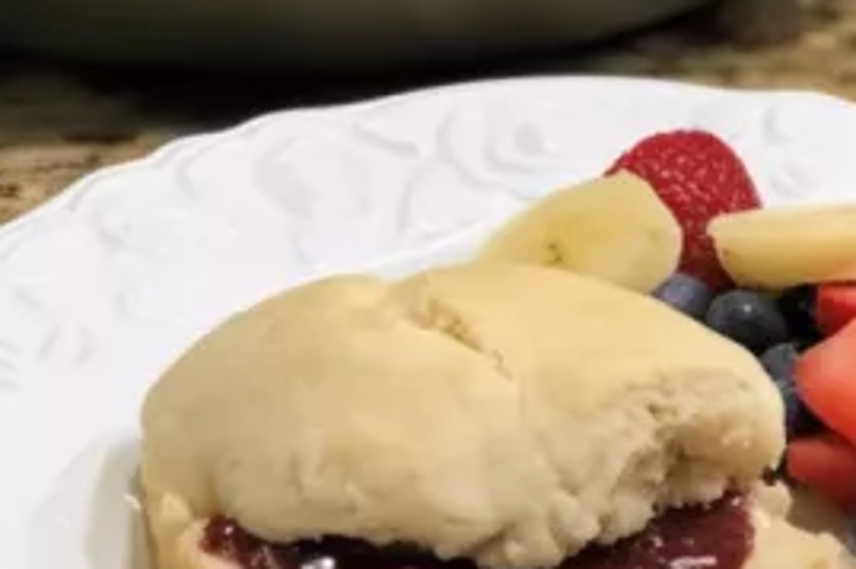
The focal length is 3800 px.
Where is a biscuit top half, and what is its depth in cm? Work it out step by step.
Location: (459, 418)
Endpoints: (147, 424), (778, 411)
Size in the image = sqrt((778 - 147)^2 + (424 - 411)^2) = 631 px
Real size: about 8.5 cm
Distance from the camera = focal length * real size / size in the image = 3800 * 8.5 / 631 = 51.2 cm
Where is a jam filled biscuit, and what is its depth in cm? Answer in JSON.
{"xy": [485, 526], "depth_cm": 49.6}
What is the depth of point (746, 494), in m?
0.530
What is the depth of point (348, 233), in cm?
61.1
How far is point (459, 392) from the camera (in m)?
0.509
